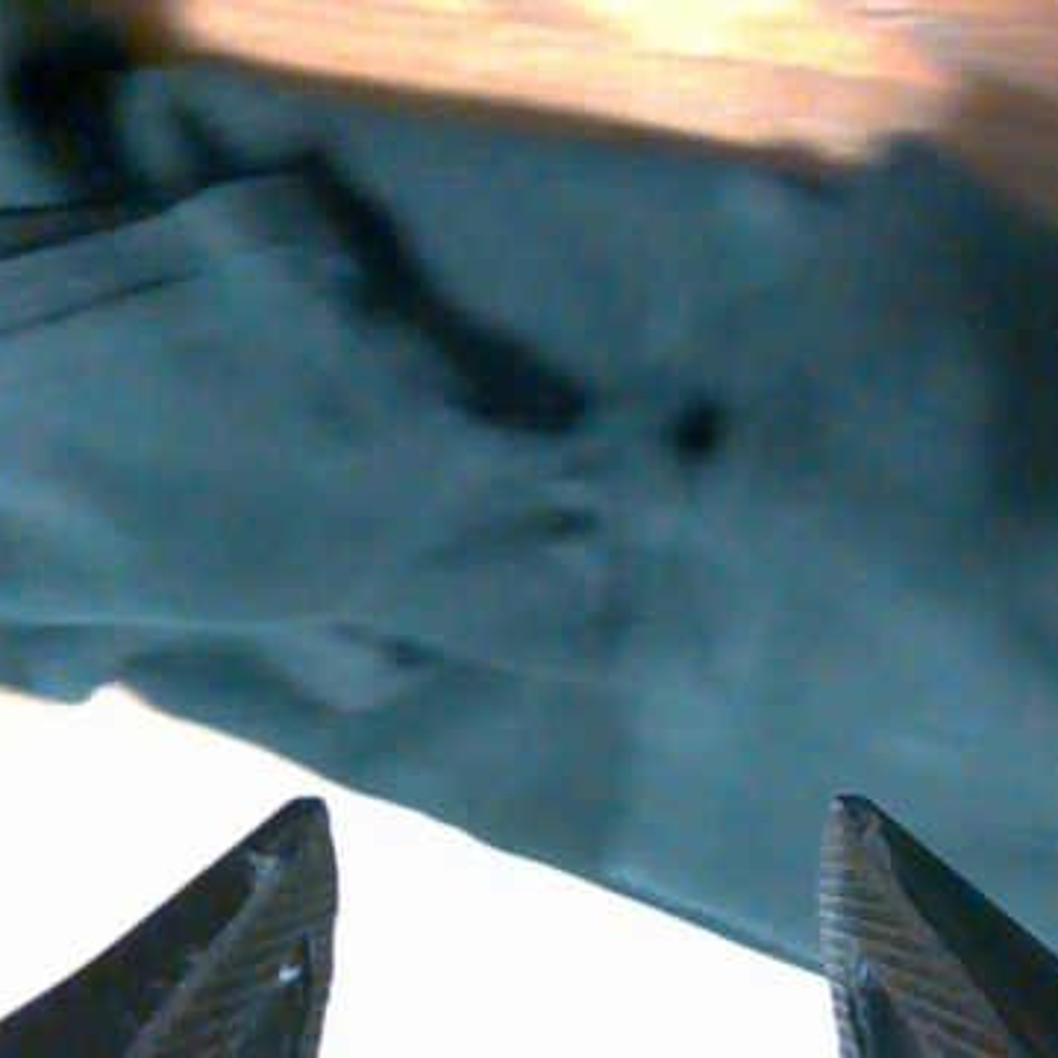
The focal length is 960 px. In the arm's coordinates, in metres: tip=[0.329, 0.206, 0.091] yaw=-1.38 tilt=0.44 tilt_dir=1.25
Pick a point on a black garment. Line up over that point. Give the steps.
Black garment: at (653, 495)
Spot straight below the gripper: (774, 603)
Error right in the image ≈ -0.026 m
Error up in the image ≈ 0.018 m
Image right, in the arm's axes = (cos(yaw), sin(yaw)) = (cos(-1.38), sin(-1.38)) = (0.190, -0.982)
Image up, in the arm's axes = (-sin(yaw), cos(yaw)) = (0.982, 0.190)
Move = error right × image right + error up × image up = -0.026 × (0.190, -0.982) + 0.018 × (0.982, 0.190) = (0.013, 0.029) m
New position = tip + move = (0.329, 0.206) + (0.013, 0.029) = (0.342, 0.235) m
Distance to move = √(0.013² + 0.029²) = 0.032 m
Lined up before the move (within 0.02 m)? 0.032 ≥ 0.02, so no
